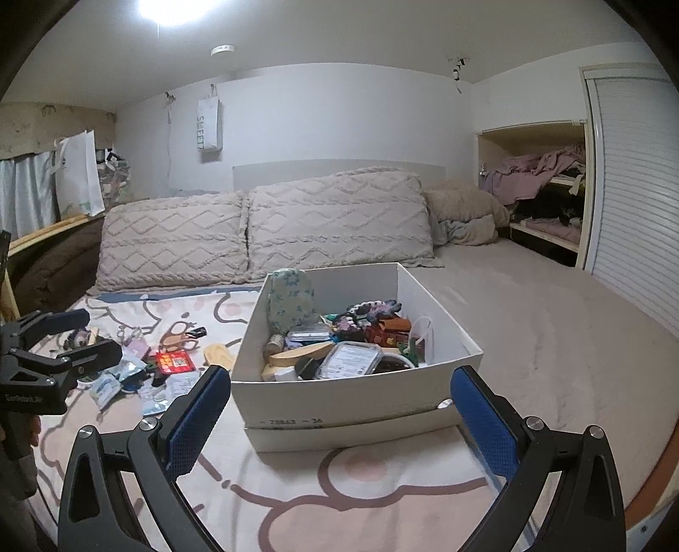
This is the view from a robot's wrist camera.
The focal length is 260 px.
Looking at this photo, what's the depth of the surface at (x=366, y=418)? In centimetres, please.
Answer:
It's 25.5 cm away.
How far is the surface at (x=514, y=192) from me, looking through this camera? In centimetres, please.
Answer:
I'd estimate 102.0 cm.
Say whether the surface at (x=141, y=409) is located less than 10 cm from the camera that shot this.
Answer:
No.
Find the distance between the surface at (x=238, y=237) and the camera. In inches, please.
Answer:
Around 34.4 in.
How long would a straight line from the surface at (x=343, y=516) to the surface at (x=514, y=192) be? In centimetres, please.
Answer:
Just about 138.3 cm.
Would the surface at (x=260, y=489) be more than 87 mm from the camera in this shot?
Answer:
Yes.
